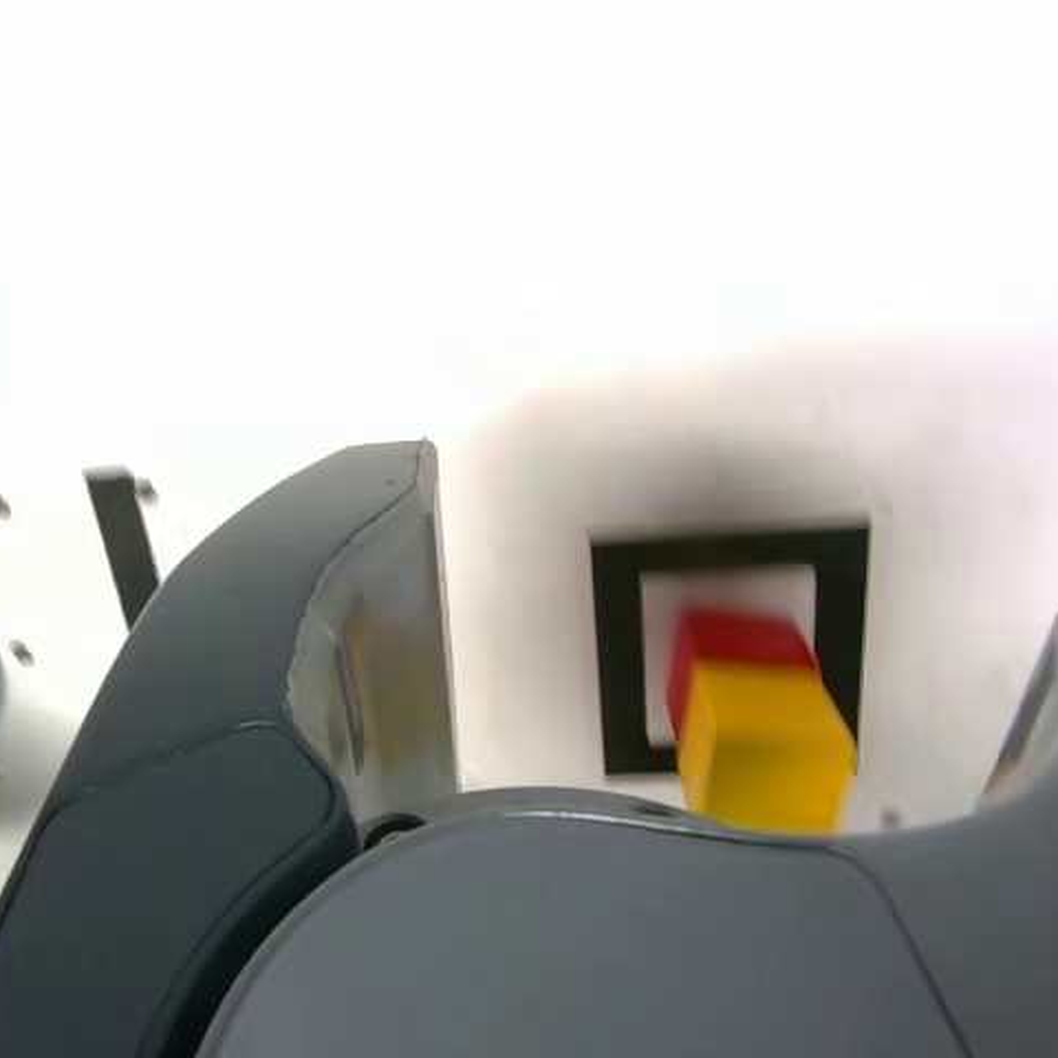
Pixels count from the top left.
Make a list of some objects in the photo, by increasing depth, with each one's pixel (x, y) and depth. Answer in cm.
yellow cube: [768, 748]; 24.8 cm
red cube: [702, 633]; 30.6 cm

